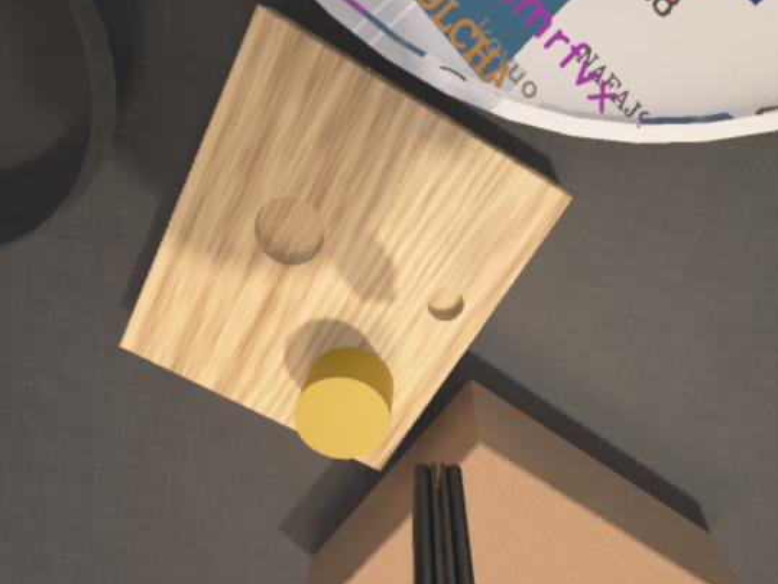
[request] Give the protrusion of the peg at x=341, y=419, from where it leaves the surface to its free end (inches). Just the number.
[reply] 0.7
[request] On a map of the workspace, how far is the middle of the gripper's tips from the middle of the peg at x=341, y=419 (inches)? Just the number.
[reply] 1.1
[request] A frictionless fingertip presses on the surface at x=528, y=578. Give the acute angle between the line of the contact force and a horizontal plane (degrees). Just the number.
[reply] 90
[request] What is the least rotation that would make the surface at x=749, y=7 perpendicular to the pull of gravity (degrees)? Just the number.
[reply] 25
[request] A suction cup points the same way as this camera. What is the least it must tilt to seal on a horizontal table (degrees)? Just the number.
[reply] 22
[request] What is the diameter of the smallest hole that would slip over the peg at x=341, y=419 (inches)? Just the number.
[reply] 1.1
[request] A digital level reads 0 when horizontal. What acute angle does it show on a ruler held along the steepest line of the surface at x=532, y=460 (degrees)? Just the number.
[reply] 90
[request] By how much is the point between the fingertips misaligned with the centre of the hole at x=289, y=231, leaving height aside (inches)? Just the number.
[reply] 2.4
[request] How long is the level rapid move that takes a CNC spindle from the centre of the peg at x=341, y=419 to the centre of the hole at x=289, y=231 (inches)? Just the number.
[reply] 2.1
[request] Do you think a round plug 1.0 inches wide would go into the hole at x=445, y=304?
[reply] no
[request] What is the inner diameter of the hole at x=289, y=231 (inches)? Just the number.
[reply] 0.8
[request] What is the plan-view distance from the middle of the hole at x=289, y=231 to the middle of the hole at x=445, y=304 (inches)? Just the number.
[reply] 2.0
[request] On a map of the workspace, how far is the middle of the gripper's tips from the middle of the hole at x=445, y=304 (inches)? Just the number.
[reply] 0.9
